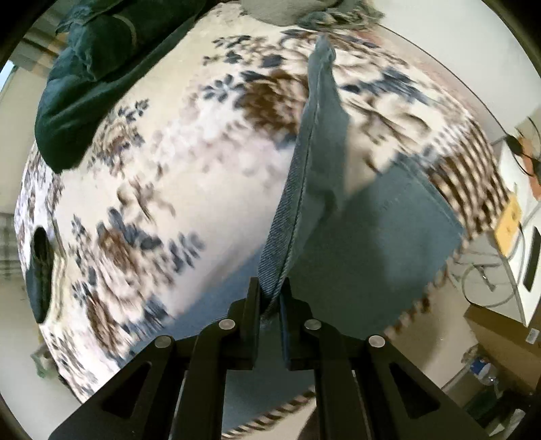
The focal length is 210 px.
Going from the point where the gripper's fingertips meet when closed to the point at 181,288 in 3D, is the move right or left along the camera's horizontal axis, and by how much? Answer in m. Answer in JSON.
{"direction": "left", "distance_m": 0.164}

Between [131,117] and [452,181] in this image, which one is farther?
[131,117]

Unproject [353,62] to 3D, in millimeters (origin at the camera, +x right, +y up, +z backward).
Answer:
(166, 347, -320)

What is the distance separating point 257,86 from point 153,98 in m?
0.256

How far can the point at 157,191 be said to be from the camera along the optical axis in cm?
36.9

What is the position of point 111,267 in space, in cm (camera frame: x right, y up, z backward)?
(-36.3, -8.2, -38.3)

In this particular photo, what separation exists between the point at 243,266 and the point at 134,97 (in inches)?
19.98

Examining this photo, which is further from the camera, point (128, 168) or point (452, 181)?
point (128, 168)

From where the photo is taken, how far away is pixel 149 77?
0.386 metres

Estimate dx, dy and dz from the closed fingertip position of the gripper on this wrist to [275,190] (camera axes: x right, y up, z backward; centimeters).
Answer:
(0.4, 10.0, -20.7)

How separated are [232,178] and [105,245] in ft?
1.117

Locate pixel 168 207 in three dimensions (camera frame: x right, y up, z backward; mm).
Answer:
(-191, 43, -364)

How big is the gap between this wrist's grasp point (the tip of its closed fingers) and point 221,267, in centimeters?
23.3

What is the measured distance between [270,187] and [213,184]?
0.098m

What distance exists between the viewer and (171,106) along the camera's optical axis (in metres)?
0.372

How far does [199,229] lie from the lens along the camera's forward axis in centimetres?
35.5

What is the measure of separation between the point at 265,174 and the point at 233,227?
0.100m

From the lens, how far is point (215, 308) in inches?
13.53

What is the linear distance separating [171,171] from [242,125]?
0.156 meters

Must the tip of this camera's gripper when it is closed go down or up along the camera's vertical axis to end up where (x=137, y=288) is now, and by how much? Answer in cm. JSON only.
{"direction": "down", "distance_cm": 8.2}

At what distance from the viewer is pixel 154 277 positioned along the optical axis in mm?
366

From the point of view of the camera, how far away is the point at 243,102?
0.350m

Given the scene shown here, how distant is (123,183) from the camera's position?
0.383 m

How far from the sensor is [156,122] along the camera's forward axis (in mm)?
375
